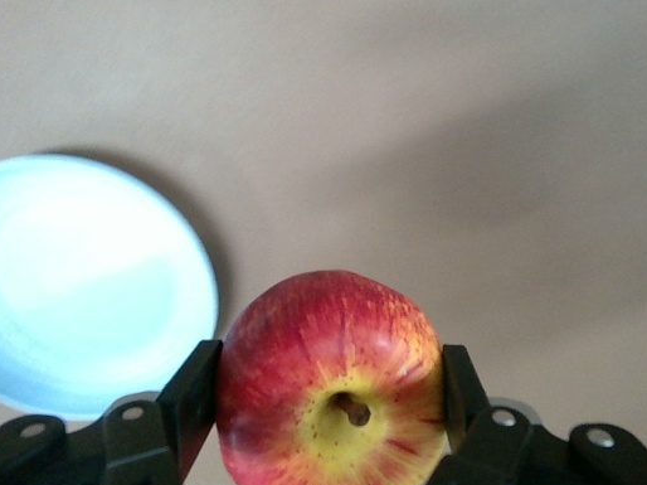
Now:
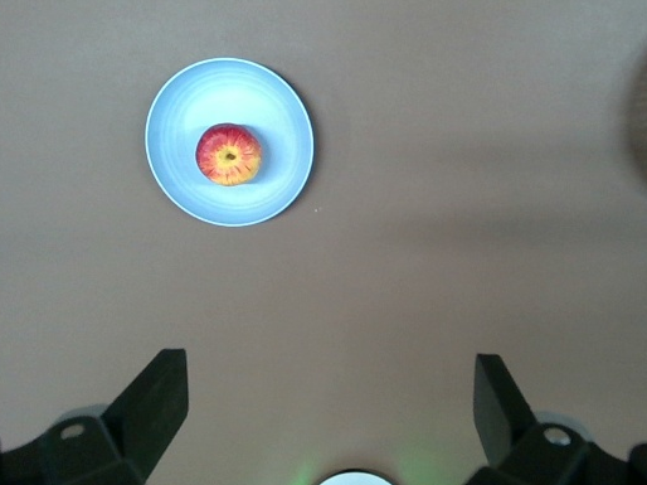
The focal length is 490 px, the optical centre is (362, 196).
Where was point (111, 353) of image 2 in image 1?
out of view
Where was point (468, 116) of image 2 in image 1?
[444, 104]
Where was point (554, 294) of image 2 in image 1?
out of view
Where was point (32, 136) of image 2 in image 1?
out of view
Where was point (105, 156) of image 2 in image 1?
out of view
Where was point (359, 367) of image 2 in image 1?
out of view
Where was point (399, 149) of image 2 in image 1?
[349, 197]
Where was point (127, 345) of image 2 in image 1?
out of view
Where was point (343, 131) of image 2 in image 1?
[247, 203]
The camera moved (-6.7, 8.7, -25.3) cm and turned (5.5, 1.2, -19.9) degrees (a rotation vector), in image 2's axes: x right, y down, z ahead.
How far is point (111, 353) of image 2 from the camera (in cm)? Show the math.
Match in image 1: out of view, so can't triangulate
Depth ~ 65.9 cm
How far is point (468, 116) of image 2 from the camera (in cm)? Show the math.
Match in image 1: (444, 104)
Lens distortion: small
Without the rotation = (444, 104) rotated by (-5.5, -1.2, 19.9) degrees = (451, 182)
Parallax in y = 182 - 116 = 66 px
Pixels from centre = 182 - 196 = -14 px
Depth = (focal length * move down - pixels from centre * move ahead) / parallax = (490 * 8.7 - (-14) * (-25.3)) / 66 = (4263 - 354.2) / 66 = 3908.8 / 66 = 59.2 cm
